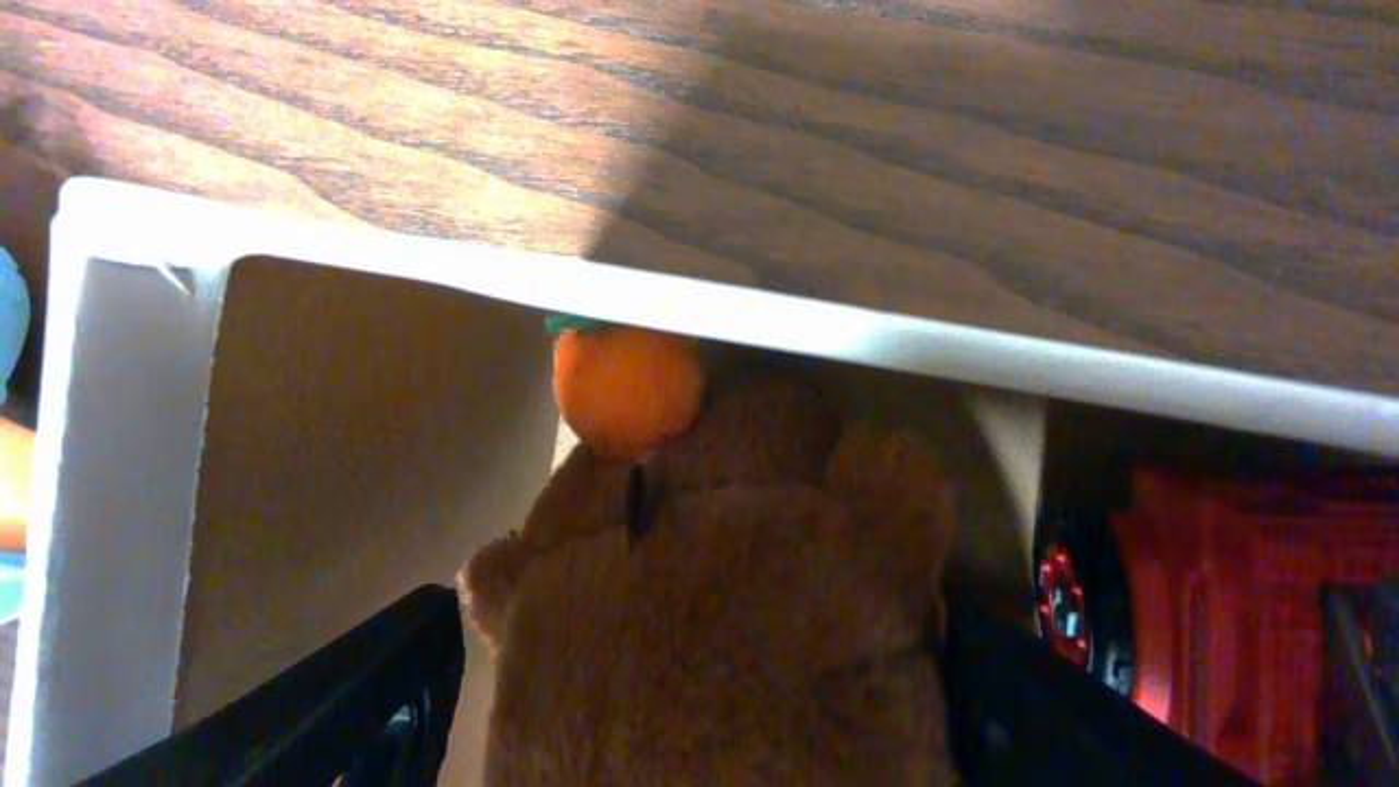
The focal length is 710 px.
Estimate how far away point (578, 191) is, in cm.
14.8
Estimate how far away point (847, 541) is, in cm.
8.2
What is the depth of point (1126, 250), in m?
0.128
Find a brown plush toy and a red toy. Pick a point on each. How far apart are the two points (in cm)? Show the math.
Brown plush toy: pixel (722, 591), depth ~ 8.0 cm
Red toy: pixel (1225, 613), depth ~ 9.1 cm
Offset across the image ~ 6.6 cm
Depth offset = 9.1 - 8.0 = 1.1 cm
Distance = sqrt(offset across the image**2 + depth offset**2) = sqrt(6.6**2 + 1.1**2) = 6.7 cm
